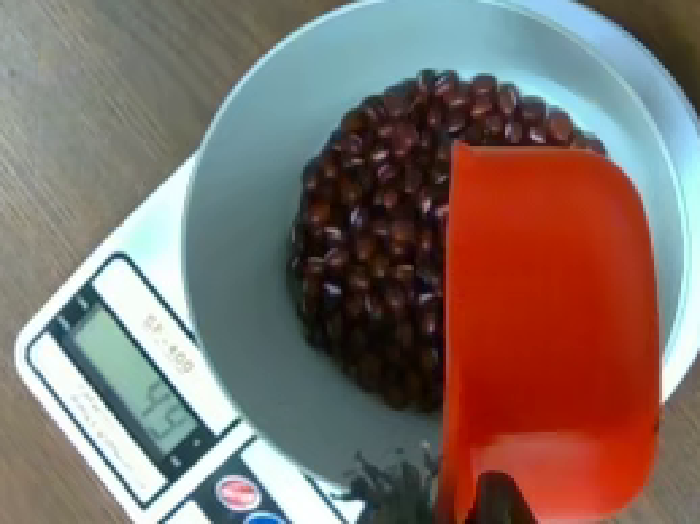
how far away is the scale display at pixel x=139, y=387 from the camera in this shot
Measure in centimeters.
30.1 centimetres

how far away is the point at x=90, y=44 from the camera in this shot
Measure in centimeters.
32.0 centimetres

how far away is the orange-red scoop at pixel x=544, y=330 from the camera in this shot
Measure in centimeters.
10.4 centimetres

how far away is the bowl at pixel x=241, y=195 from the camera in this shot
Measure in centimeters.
23.4 centimetres

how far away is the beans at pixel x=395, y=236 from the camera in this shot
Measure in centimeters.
24.3 centimetres

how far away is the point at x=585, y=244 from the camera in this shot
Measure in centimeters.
10.6 centimetres

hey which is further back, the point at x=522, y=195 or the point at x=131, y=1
The point at x=131, y=1

